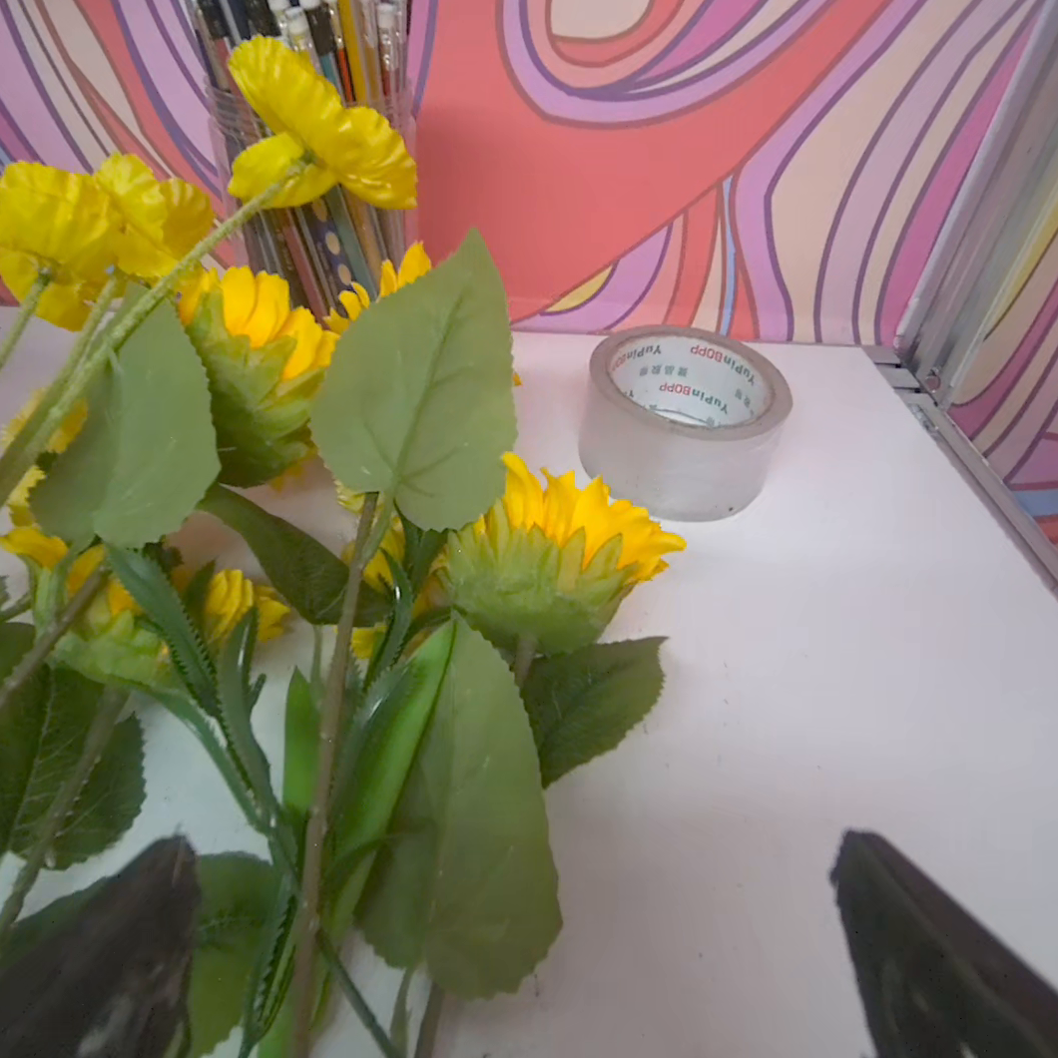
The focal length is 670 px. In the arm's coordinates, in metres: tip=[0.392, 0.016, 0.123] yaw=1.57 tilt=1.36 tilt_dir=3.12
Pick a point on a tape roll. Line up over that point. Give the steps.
Tape roll: pixel (684, 432)
Going straight down, the gripper lands: below the image
Gap right in the image ≈ 0.076 m
Gap up in the image ≈ 0.204 m
Image right, in the arm's axes = (cos(yaw), sin(yaw)) = (cos(1.57), sin(1.57)) = (0.001, 1.000)
Image up, in the arm's axes = (-sin(yaw), cos(yaw)) = (-1.000, 0.001)
Move = gap right × image right + gap up × image up = 0.076 × (0.001, 1.000) + 0.204 × (-1.000, 0.001) = (-0.204, 0.076) m
Target = tip + move = (0.392, 0.016) + (-0.204, 0.076) = (0.188, 0.092) m
Length of the move = √((-0.204)² + 0.076²) = 0.218 m
Lined up before the move (within 0.02 m)? 0.218 ≥ 0.02, so no
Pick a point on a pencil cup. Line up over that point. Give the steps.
Pencil cup: pixel (388, 89)
Going straight down, the gripper lands: below the image
Gap right in the image ≈ -0.058 m
Gap up in the image ≈ 0.259 m
Image right, in the arm's axes = (cos(yaw), sin(yaw)) = (cos(1.57), sin(1.57)) = (0.001, 1.000)
Image up, in the arm's axes = (-sin(yaw), cos(yaw)) = (-1.000, 0.001)
Move = gap right × image right + gap up × image up = -0.058 × (0.001, 1.000) + 0.259 × (-1.000, 0.001) = (-0.259, -0.058) m
Target = tip + move = (0.392, 0.016) + (-0.259, -0.058) = (0.133, -0.042) m
Length of the move = √((-0.259)² + (-0.058)²) = 0.265 m
Lined up before the move (within 0.02 m)? 0.265 ≥ 0.02, so no
